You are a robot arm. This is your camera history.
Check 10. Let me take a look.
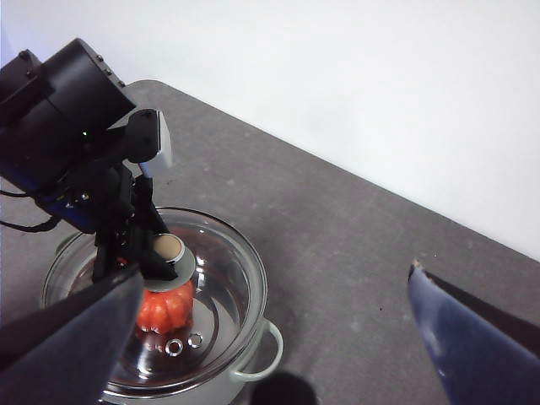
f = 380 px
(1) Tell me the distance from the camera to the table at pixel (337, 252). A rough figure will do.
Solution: 68 cm.
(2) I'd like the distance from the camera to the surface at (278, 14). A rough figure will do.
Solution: 74 cm.
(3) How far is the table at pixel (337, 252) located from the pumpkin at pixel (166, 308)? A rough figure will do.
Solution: 33 cm.
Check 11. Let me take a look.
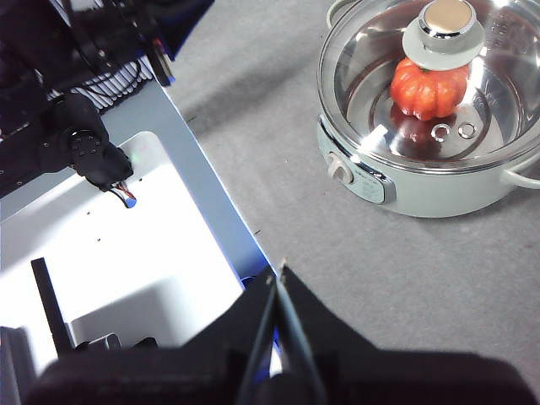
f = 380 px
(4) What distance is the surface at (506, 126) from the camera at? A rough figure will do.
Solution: 43 cm.
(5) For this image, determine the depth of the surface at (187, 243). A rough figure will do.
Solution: 51 cm.
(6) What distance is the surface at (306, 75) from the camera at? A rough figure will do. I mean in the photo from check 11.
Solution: 58 cm.
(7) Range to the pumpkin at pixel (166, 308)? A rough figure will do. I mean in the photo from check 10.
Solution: 45 cm.
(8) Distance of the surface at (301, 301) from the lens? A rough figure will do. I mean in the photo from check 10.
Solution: 60 cm.
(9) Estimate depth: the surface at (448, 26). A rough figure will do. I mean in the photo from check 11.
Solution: 33 cm.
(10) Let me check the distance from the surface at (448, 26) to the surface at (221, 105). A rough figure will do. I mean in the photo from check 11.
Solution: 35 cm.
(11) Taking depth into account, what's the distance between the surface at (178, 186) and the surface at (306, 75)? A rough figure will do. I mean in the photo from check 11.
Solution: 25 cm.
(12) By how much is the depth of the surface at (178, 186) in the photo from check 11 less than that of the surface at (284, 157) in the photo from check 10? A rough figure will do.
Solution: 31 cm.
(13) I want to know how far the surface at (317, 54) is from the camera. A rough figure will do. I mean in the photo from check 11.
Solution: 58 cm.
